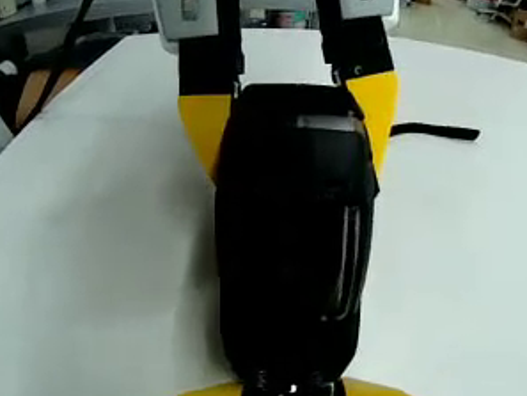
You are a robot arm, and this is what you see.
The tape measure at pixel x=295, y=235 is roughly 42 millimetres across.
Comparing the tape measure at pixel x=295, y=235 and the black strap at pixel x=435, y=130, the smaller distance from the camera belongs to the tape measure.
